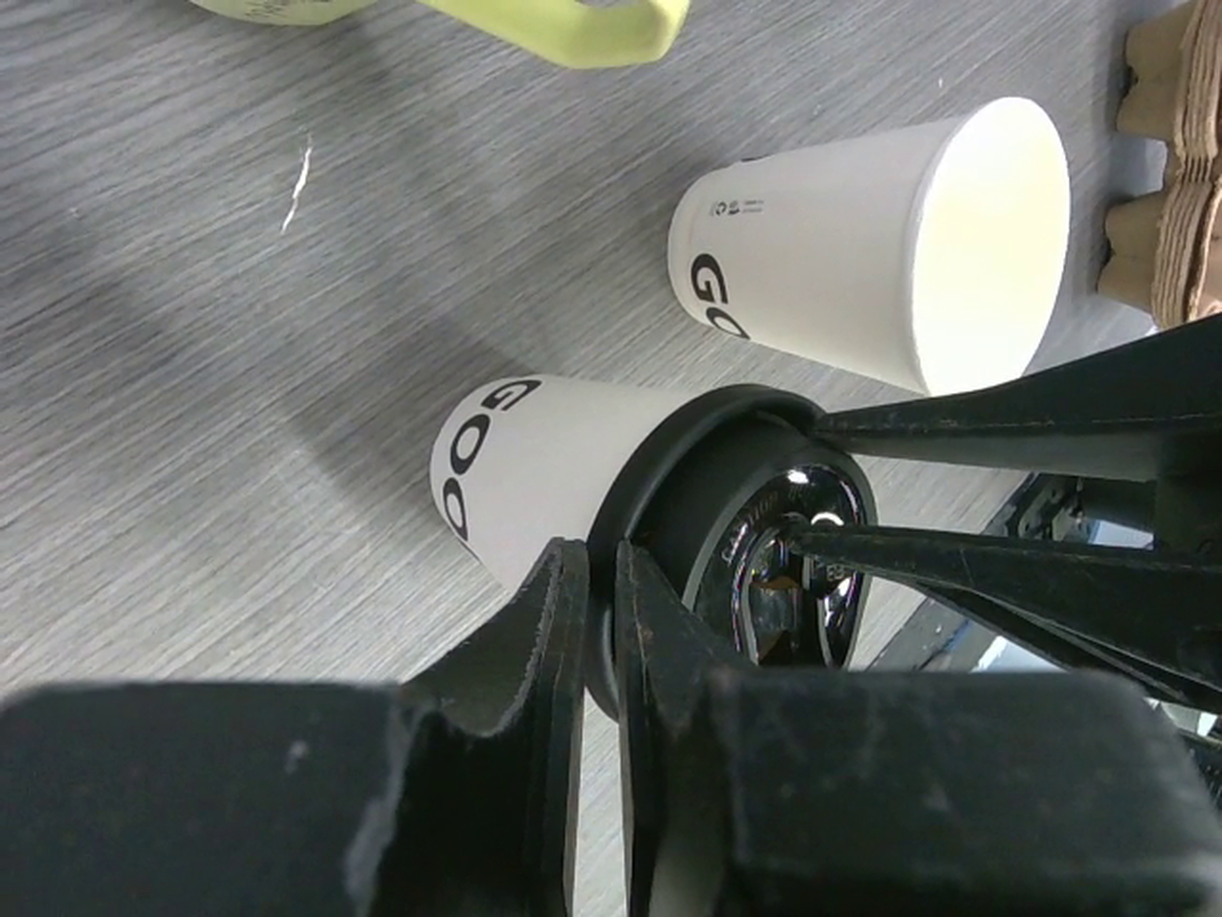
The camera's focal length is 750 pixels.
Work out how long the paper cup seen at (898,256) is. (Unit: mm) Format: JSON
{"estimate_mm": 127}
How wide does the paper cup seen at (898,256) measure, in mm? Format: JSON
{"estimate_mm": 77}
Length of the straight line joining the paper cup seen at (898,256) and the pale yellow mug seen at (569,33), in mm? Format: JSON
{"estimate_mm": 97}
Compute the depth of the pale yellow mug in camera coordinates. (Unit: mm) Format: JSON
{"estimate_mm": 163}
